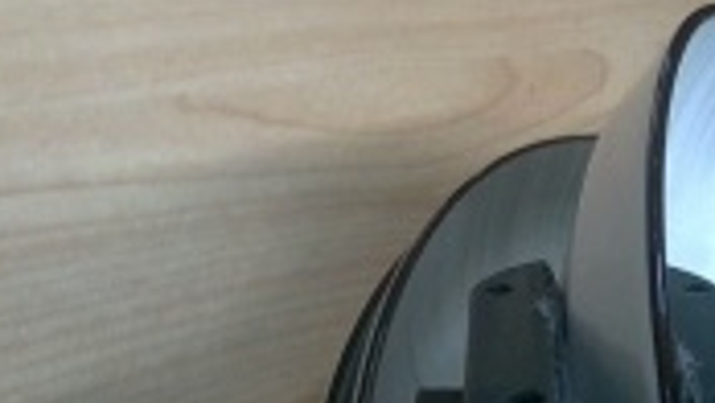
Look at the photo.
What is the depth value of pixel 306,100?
19.4 centimeters
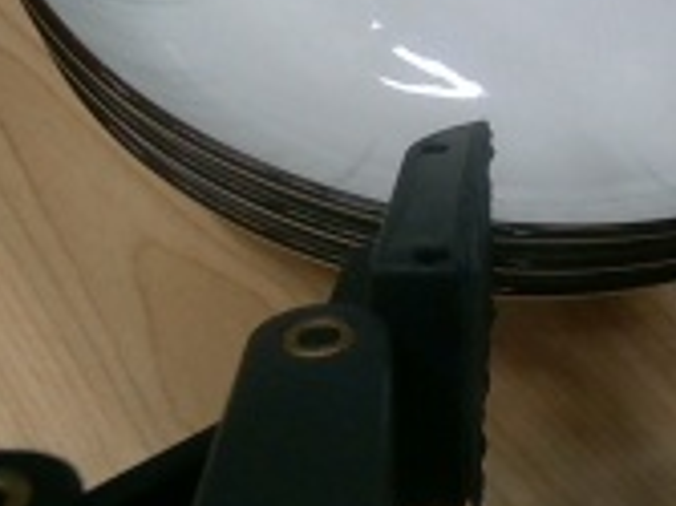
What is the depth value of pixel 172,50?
15.4 centimeters
